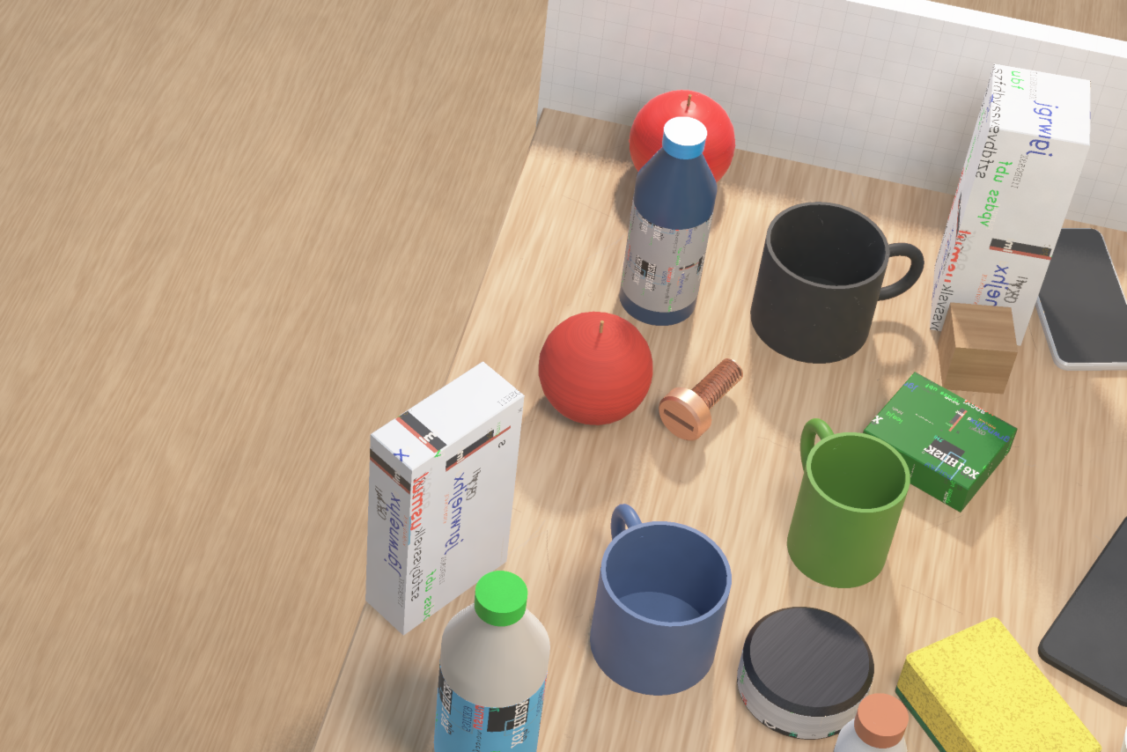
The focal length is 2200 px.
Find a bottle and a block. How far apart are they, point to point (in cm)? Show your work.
Bottle: pixel (669, 228), depth: about 157.1 cm
Block: pixel (976, 348), depth: about 159.3 cm
Difference in the image plane: about 23.9 cm
Depth difference = 159.3 - 157.1 = 2.2 cm
Distance = sqrt(difference in the image plane^2 + depth difference^2) = sqrt(23.9^2 + 2.2^2) = 24.0 cm
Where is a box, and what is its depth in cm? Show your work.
Pixel: (943, 439)
Edge pixels: (882, 409), (992, 472)
Apparent size = sqrt((992 - 882)^2 + (472 - 409)^2) = 127 px
Physical size: about 8.9 cm
Distance = focal length * physical size / apparent size = 2200 * 8.9 / 127 = 154.2 cm
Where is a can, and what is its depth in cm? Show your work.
Pixel: (804, 672)
Edge pixels: (740, 656), (869, 689)
Apparent size = sqrt((869 - 740)^2 + (689 - 656)^2) = 133 px
Physical size: about 8.4 cm
Distance = focal length * physical size / apparent size = 2200 * 8.4 / 133 = 138.9 cm
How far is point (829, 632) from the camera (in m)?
1.423
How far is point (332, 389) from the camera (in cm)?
249.9
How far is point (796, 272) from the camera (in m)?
1.684
